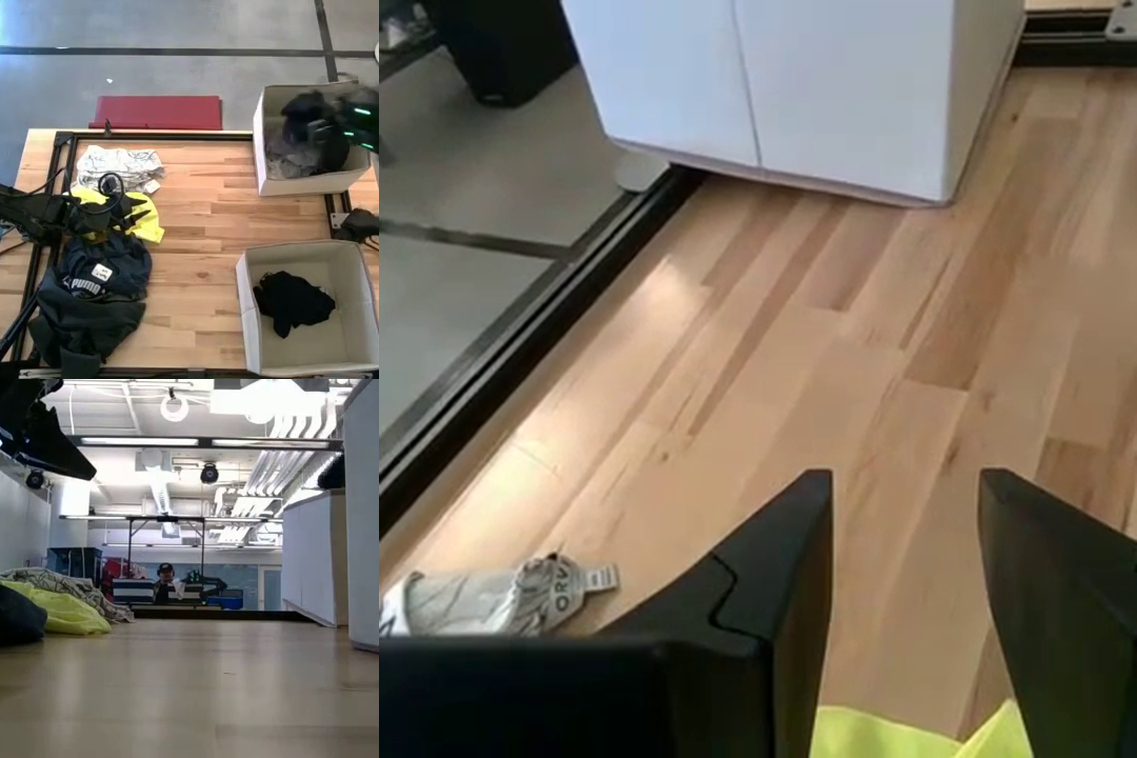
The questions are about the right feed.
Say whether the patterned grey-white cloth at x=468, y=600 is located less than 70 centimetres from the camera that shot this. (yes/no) yes
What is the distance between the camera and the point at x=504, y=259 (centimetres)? 240.2
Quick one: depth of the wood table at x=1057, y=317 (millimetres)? 369
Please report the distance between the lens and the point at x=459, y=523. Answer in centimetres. 38.9
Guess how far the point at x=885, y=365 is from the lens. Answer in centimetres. 38.2
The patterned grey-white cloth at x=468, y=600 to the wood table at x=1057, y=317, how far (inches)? 13.4
